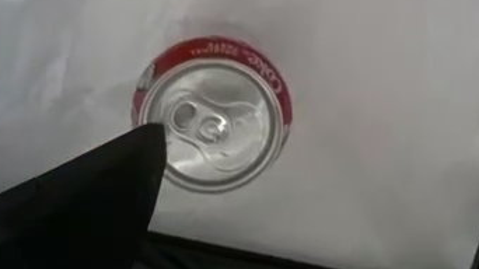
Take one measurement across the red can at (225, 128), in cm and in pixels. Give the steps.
Real span ≈ 5.7 cm
Edge pixels: (172, 44), (256, 177)
Span in the image = √((256 − 172)² + (177 − 44)²) = 157 px
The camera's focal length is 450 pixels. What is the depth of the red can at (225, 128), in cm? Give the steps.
Distance from the camera = focal length × real span / span in the image = 450 × 5.7 / 157 = 16.3 cm
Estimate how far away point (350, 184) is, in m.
0.302
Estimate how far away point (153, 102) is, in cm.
15.6
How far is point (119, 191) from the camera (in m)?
0.085
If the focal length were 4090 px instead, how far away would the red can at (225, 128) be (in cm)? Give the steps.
Distance from the camera = focal length × real span / span in the image = 4090 × 5.7 / 157 = 148.5 cm
